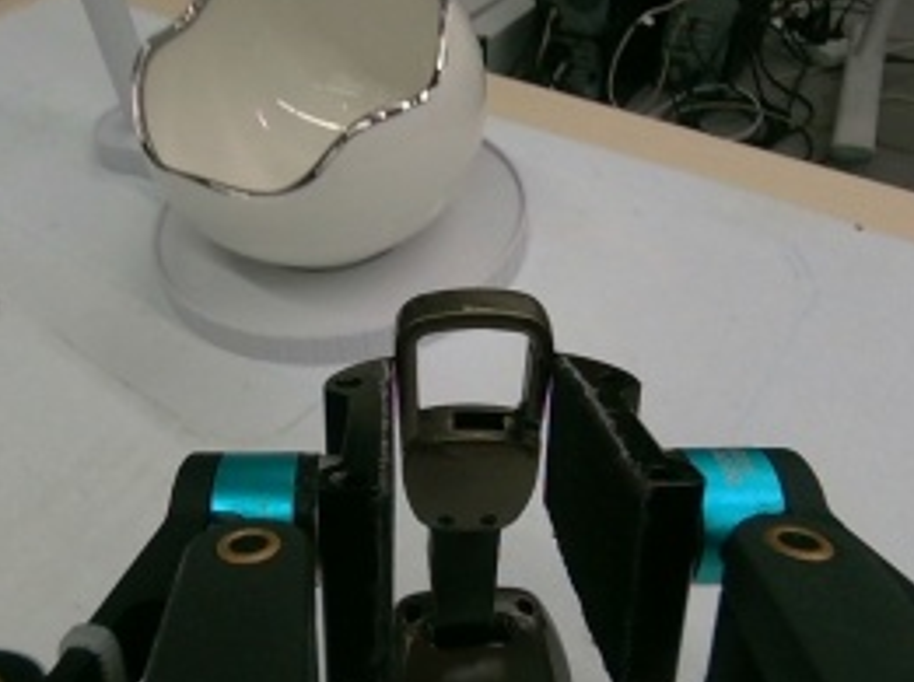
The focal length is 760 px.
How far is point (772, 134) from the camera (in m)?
1.542
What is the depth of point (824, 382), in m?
0.273
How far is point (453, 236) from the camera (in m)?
0.323
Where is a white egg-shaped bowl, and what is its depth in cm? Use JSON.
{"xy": [302, 138], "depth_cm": 33.5}
